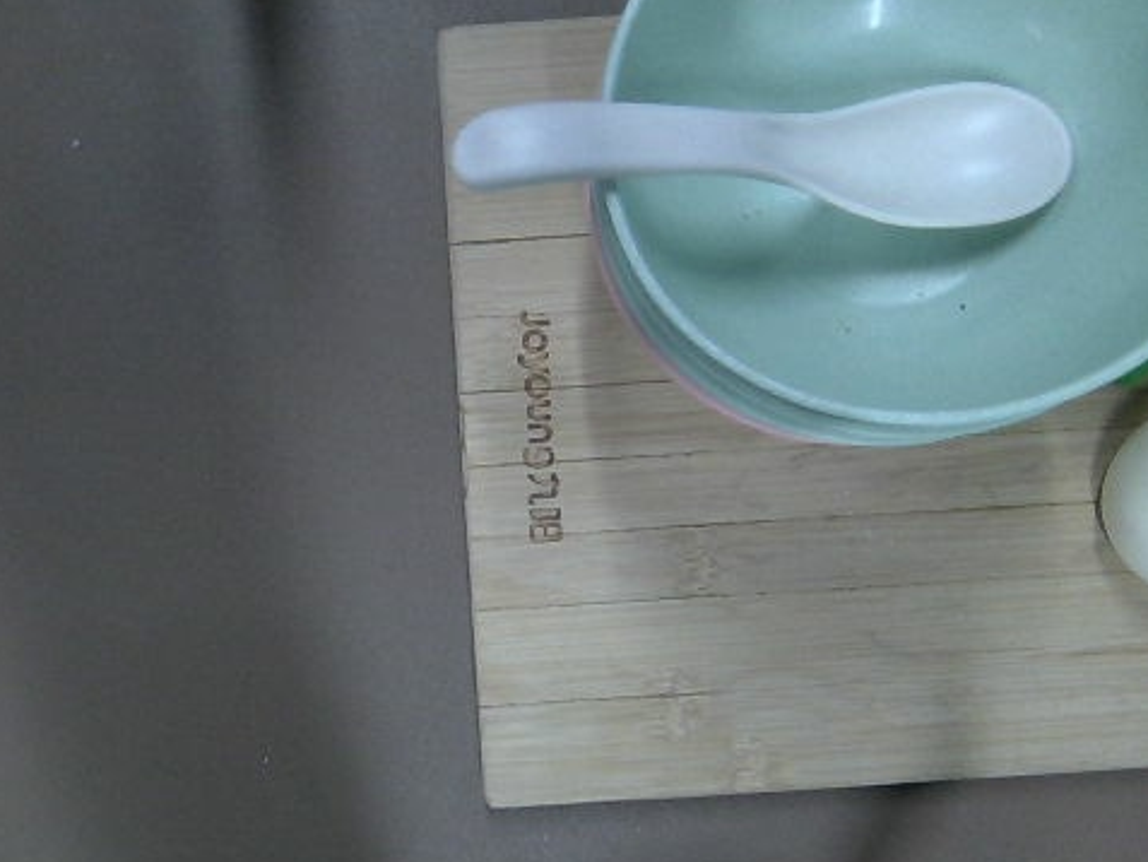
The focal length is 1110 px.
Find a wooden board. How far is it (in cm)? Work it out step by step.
Pixel: (749, 612)
Endpoints: (464, 493), (1108, 455)
Size in pixels = √((1108 - 464)² + (493 - 455)²) = 645 px
Actual size ≈ 19.9 cm
Distance = focal length × actual size / size in pixels = 1110 × 19.9 / 645 = 34.2 cm
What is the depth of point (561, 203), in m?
0.337
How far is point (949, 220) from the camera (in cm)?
26.5
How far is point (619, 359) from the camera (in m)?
0.341
